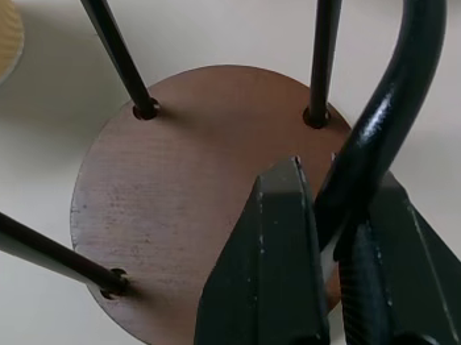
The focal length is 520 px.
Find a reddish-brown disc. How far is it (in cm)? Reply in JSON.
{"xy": [189, 199], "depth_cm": 16.8}
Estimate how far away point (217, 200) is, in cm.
16.8
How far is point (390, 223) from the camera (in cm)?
7.1
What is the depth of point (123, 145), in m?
0.18
